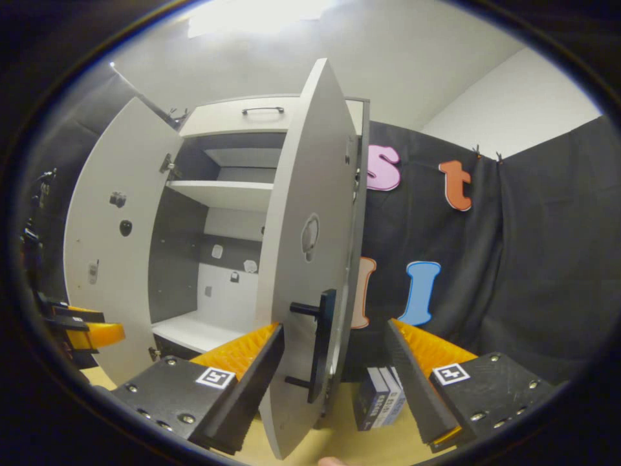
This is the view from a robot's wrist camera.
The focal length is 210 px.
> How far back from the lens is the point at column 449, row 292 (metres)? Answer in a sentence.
In this image, the depth of the point at column 449, row 292 is roughly 0.739 m.
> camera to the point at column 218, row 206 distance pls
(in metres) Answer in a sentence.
In camera coordinates, the point at column 218, row 206 has a depth of 0.708 m.
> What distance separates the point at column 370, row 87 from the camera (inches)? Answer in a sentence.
In this image, the depth of the point at column 370, row 87 is roughly 51.4 in.
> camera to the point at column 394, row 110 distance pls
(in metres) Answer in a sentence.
From the viewpoint of this photo, the point at column 394, row 110 is 1.564 m away.
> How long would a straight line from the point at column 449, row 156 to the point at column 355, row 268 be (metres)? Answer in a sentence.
The vector from the point at column 449, row 156 to the point at column 355, row 268 has a length of 0.887 m.
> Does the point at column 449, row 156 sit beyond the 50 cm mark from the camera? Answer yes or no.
yes
